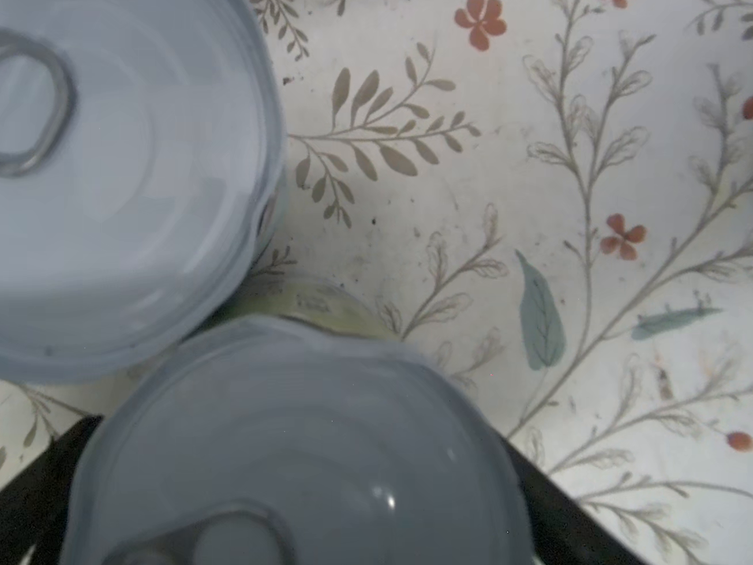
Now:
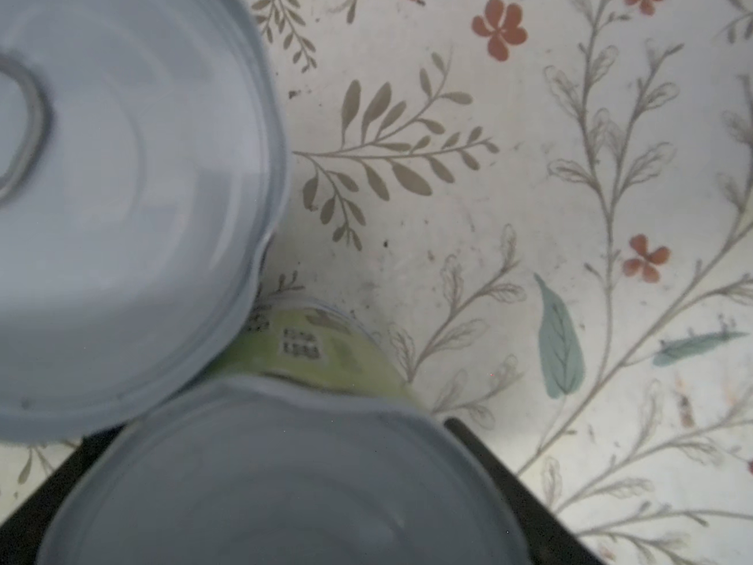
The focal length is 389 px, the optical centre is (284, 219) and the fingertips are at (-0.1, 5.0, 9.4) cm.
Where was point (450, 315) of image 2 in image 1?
[435, 289]
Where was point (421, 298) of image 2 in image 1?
[408, 272]
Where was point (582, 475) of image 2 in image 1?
[564, 446]
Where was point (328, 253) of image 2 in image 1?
[320, 229]
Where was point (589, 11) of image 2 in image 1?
[565, 5]
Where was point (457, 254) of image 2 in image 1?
[441, 231]
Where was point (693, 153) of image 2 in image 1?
[666, 137]
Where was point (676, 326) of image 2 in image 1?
[653, 301]
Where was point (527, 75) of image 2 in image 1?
[507, 63]
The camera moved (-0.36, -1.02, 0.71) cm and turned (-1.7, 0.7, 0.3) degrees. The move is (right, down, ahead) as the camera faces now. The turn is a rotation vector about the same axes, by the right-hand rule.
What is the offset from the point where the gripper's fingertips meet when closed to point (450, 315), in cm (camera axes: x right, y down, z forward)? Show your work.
In image 1: (435, 289)
Lens distortion: small
With the camera's turn undone = (435, 289) rotated by (1.7, -0.7, -0.3) degrees = (429, 276)
Parallax in y = 276 - 315 = -39 px
Pixels from centre = 276 - 219 = 57 px
Depth = (focal length · move down - pixels from centre · move ahead) / parallax = (389 · (-1.02) - 57 · 0.71) / (-39) = (-396.78 - 40.47) / (-39) = -437.25 / (-39) = 11.2 cm
Right of the camera ≈ 4.8 cm
Down from the camera ≈ 2.6 cm
From the fingertips = (right, down, depth) - fingertips = (4.8, 2.6, 11.2) - (-0.1, 5.0, 9.4) = (4.9, -2.4, 1.8) cm
Is that point where the fingertips would close? no
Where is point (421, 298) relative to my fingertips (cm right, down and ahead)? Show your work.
In image 1: (408, 272)
Lens distortion: small
With the camera's turn undone = (408, 272) rotated by (1.7, -0.7, -0.3) degrees = (403, 259)
Parallax in y = 259 - 298 = -39 px
Pixels from centre = 259 - 219 = 40 px
Depth = (focal length · move down - pixels from centre · move ahead) / parallax = (389 · (-1.02) - 40 · 0.71) / (-39) = (-396.78 - 28.4) / (-39) = -425.18 / (-39) = 10.9 cm
Right of the camera = (x - centre x) · depth / focal length = (421 - 284) · 10.9 / 389 = 3.8 cm
Down from the camera = (y - centre y) · depth / focal length = (298 - 219) · 10.9 / 389 = 2.2 cm
From the fingertips = (right, down, depth) - fingertips = (3.8, 2.2, 10.9) - (-0.1, 5.0, 9.4) = (3.9, -2.8, 1.5) cm
Is that point where the fingertips would close? no
